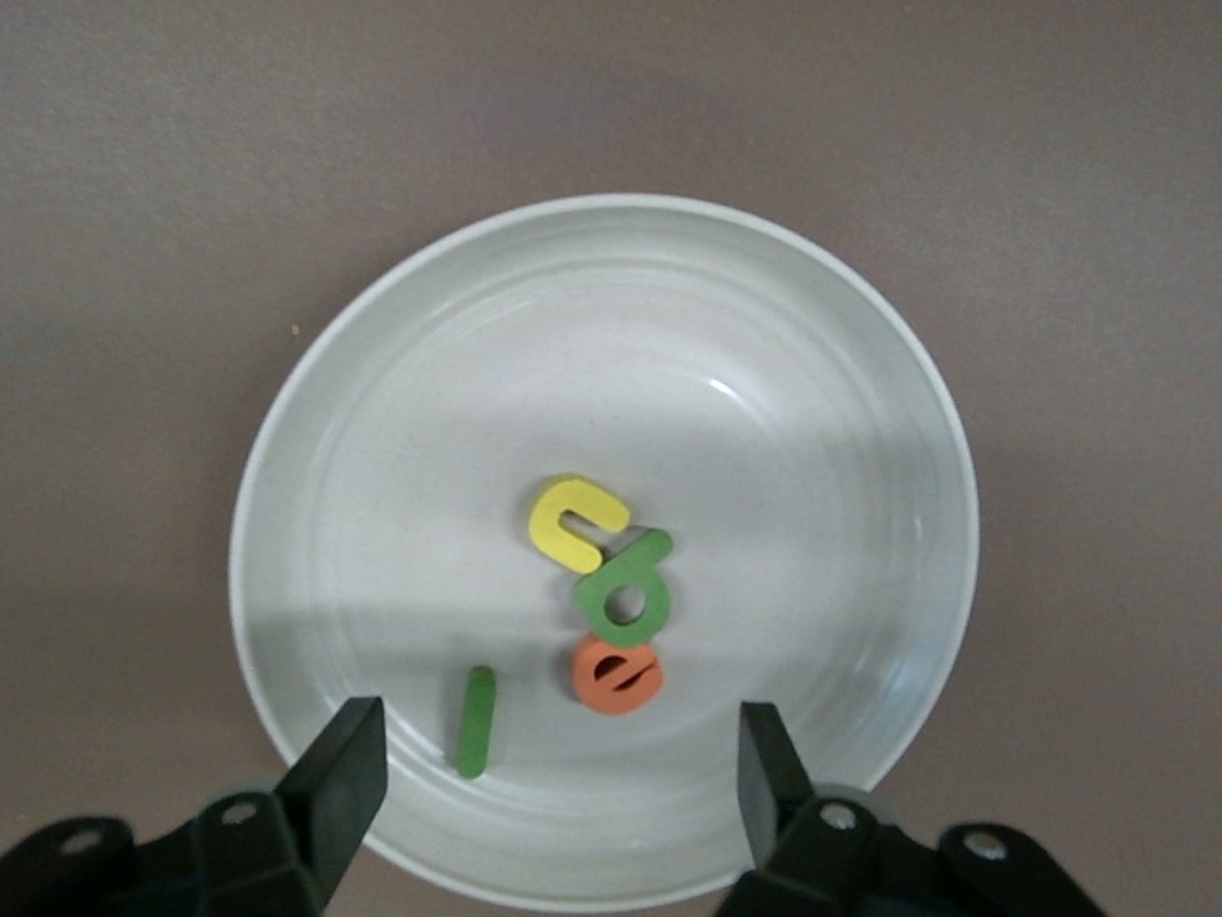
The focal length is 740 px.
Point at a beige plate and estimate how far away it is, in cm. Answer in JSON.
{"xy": [783, 402], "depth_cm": 21.1}
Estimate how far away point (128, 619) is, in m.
0.203
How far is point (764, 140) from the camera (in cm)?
20.2
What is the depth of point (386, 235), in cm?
19.3
